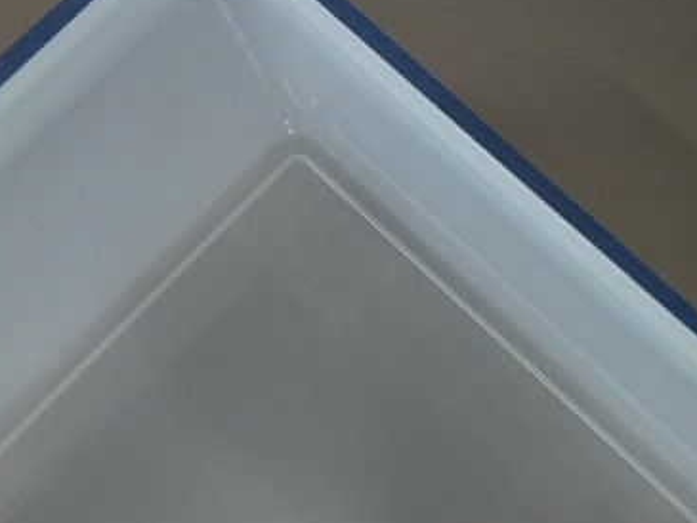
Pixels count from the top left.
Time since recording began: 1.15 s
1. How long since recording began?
It has been 1.15 seconds since recording began.
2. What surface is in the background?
A plain brown surface
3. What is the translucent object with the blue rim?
It is a plastic container, like a storage bin or tray.
4. Relative to the camera, is pixel (123, 420) nearer than the box near (405, 167)?
Nope
5. What's the distance from my viewpoint to pixel (369, 209)? No need to be exact.
28 cm
6. I need to know: is pixel (407, 409) over 64 cm from the camera?
Nope
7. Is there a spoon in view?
No, there is no spoon in view.
